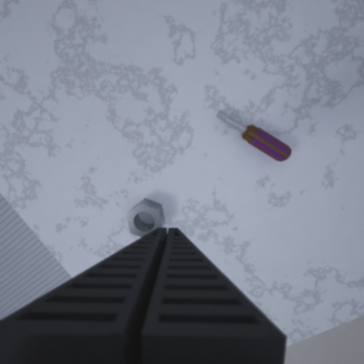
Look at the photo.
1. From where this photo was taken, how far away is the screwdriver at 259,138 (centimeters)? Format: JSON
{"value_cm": 18.0}
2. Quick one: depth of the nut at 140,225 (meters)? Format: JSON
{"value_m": 0.215}
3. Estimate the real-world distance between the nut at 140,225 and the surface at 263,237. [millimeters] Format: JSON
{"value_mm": 150}
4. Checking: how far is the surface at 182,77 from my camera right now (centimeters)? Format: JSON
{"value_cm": 18.8}
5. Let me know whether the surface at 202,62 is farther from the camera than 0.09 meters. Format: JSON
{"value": true}
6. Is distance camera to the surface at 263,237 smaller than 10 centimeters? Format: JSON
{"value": false}
